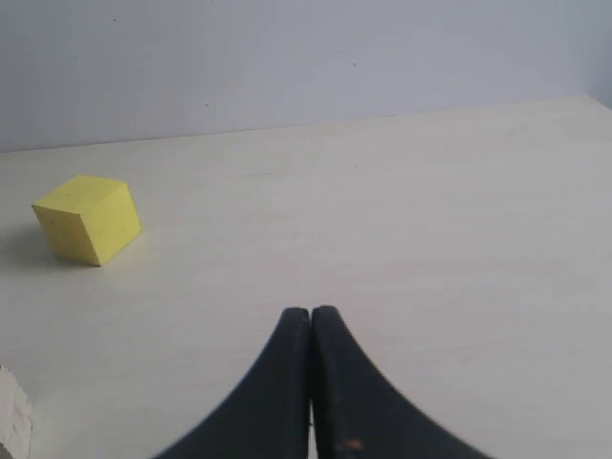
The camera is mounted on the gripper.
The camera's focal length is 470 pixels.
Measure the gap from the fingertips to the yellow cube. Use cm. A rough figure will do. 36
